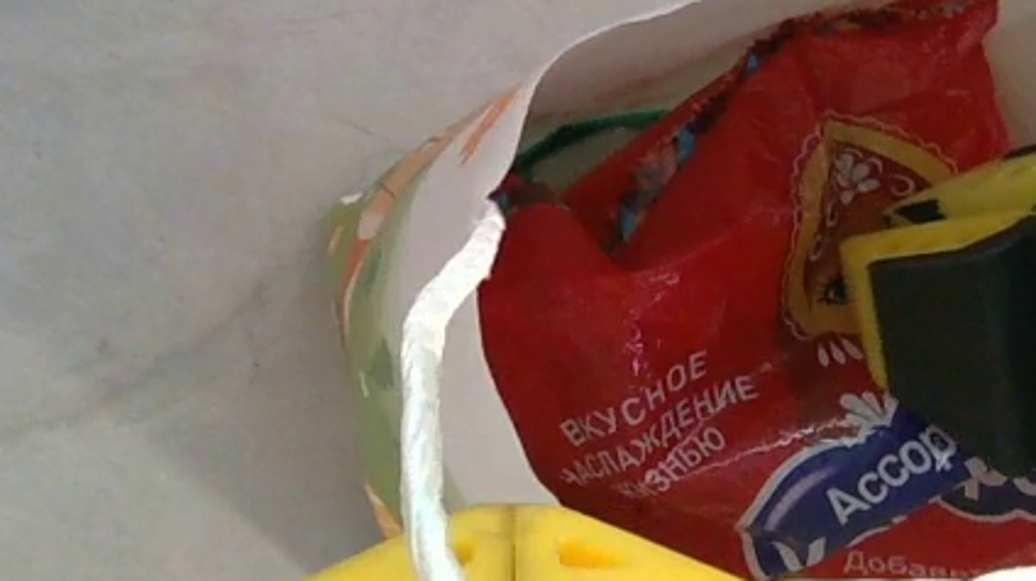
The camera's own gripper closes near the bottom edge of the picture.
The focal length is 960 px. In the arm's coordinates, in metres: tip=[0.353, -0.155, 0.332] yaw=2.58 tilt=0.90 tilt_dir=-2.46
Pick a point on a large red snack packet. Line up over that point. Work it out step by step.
Large red snack packet: at (717, 340)
Spot straight below the gripper: (206, 575)
Gap right in the image ≈ 0.094 m
Gap up in the image ≈ 0.052 m
Image right, in the arm's axes = (cos(yaw), sin(yaw)) = (cos(2.58), sin(2.58)) = (-0.846, 0.533)
Image up, in the arm's axes = (-sin(yaw), cos(yaw)) = (-0.533, -0.846)
Move = gap right * image right + gap up * image up = 0.094 * (-0.846, 0.533) + 0.052 * (-0.533, -0.846) = (-0.107, 0.006) m
Target = tip + move = (0.353, -0.155) + (-0.107, 0.006) = (0.246, -0.149) m
Length of the move = sqrt((-0.107)^2 + 0.006^2) = 0.107 m
Lined up before the move (within 0.02 m)? 0.107 >= 0.02, so no
